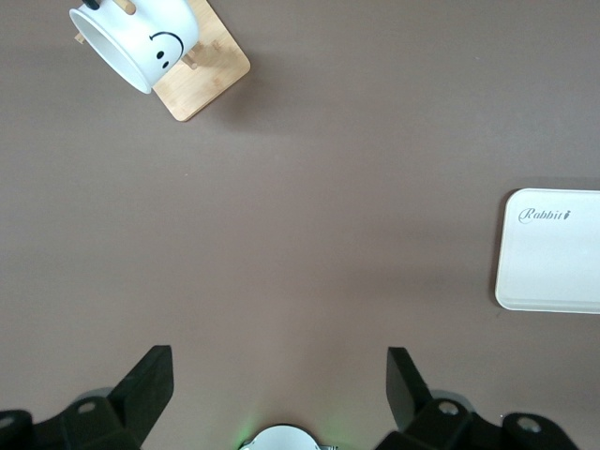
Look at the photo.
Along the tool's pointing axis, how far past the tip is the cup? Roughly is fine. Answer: Around 8 inches forward.
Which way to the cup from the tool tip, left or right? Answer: That's left.
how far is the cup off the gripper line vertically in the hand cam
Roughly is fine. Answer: I'd say 9 inches up.
